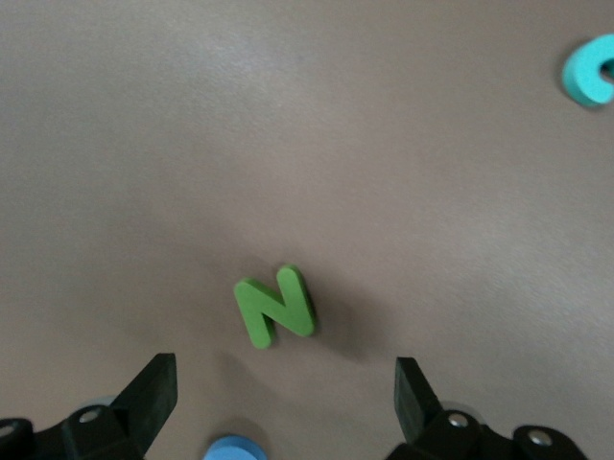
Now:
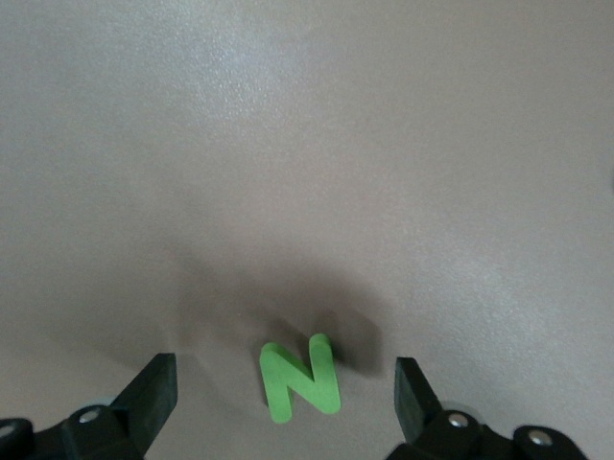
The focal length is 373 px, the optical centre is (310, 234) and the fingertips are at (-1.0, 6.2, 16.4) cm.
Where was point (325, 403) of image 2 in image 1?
[298, 326]
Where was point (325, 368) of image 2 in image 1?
[294, 292]
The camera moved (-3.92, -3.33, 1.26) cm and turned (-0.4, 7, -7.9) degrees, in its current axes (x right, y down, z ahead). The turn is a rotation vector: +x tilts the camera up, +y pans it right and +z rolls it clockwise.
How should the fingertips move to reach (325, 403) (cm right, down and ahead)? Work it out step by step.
Same point in image 1: (298, 326)
Lens distortion: small
Without the rotation = (298, 326) rotated by (0.4, -7, 7.9) degrees = (240, 319)
Parallax in x = 240 − 325 = -85 px
Pixels from centre = 240 − 310 = -70 px
Depth = (focal length × move right − pixels from centre × move ahead) / parallax = (373 × (-3.92) − (-70) × 1.26) / (-85) = (-1462.16 − (-88.2)) / (-85) = -1373.96 / (-85) = 16.2 cm
Right of the camera = (x − centre x) × depth / focal length = (325 − 310) × 16.2 / 373 = 0.7 cm
Down from the camera = (y − centre y) × depth / focal length = (403 − 234) × 16.2 / 373 = 7.3 cm
Offset = (right, down, depth) − fingertips = (0.7, 7.3, 16.2) − (-1.0, 6.2, 16.4) = (1.7, 1.1, -0.2) cm
Would the fingertips close on that exact spot? maybe
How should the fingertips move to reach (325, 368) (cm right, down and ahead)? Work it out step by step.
Same point in image 1: (294, 292)
Lens distortion: small
Without the rotation = (294, 292) rotated by (0.4, -7, 7.9) degrees = (240, 284)
Parallax in x = 240 − 325 = -85 px
Pixels from centre = 240 − 310 = -70 px
Depth = (focal length × move right − pixels from centre × move ahead) / parallax = (373 × (-3.92) − (-70) × 1.26) / (-85) = (-1462.16 − (-88.2)) / (-85) = -1373.96 / (-85) = 16.2 cm
Right of the camera = (x − centre x) × depth / focal length = (325 − 310) × 16.2 / 373 = 0.7 cm
Down from the camera = (y − centre y) × depth / focal length = (368 − 234) × 16.2 / 373 = 5.8 cm
Offset = (right, down, depth) − fingertips = (0.7, 5.8, 16.2) − (-1.0, 6.2, 16.4) = (1.7, -0.4, -0.2) cm
Would the fingertips close on that exact spot? yes
